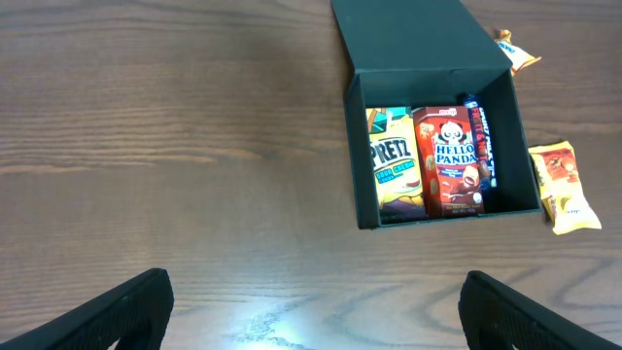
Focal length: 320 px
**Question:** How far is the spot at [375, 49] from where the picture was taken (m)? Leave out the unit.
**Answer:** 0.397

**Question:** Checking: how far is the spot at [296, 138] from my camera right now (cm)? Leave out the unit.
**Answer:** 43.1

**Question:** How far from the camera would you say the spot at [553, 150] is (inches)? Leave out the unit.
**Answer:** 17.7

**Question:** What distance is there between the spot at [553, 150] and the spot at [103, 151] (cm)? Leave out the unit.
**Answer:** 61.8

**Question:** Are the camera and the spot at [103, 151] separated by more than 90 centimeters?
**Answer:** no

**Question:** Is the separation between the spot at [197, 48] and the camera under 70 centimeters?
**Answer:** yes

